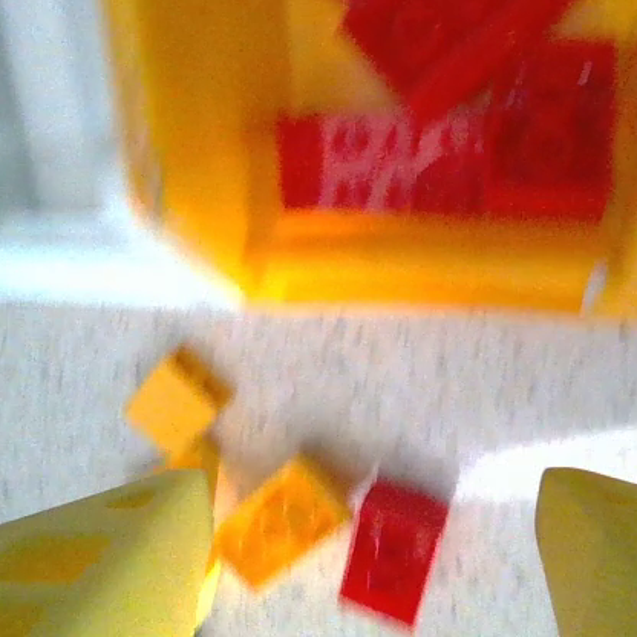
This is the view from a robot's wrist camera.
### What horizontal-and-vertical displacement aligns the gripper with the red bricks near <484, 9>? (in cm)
Move the gripper 3.0 centimeters right and 6.6 centimeters up.

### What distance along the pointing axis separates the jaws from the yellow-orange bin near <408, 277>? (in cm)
Still 8.1 centimeters.

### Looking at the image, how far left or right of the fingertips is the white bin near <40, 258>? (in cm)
It's 11.2 centimeters left.

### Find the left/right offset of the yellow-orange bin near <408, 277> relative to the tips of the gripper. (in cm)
I'd say 1.0 centimeters right.

